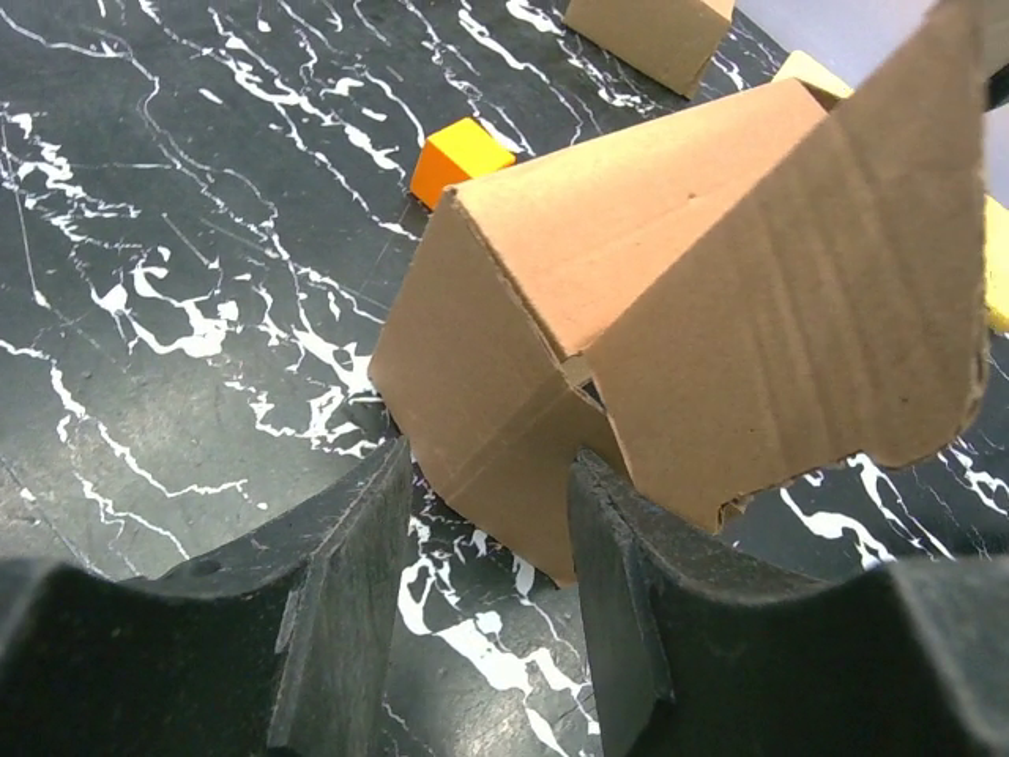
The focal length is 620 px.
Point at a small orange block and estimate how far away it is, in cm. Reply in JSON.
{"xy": [457, 153], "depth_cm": 24.7}
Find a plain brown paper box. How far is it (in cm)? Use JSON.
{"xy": [754, 264], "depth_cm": 9.9}
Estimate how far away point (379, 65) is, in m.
0.304
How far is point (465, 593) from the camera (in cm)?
19.1
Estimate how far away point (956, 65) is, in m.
0.070
